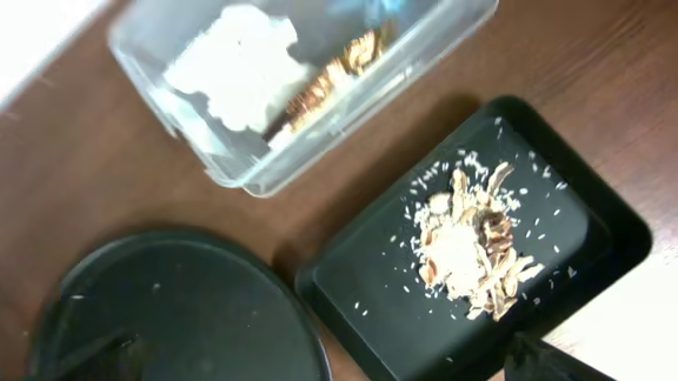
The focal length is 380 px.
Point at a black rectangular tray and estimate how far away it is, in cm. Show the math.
Location: (427, 353)
Edges: (354, 357), (586, 163)
Size in pixels = sqrt((586 - 354)**2 + (357 - 163)**2) = 302 px
Actual size ~ 27.4 cm
Distance from the camera = focal length * actual size / size in pixels = 380 * 27.4 / 302 = 34.5 cm
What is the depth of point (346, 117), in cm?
38.6
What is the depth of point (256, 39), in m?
0.379
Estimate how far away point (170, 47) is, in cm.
37.7
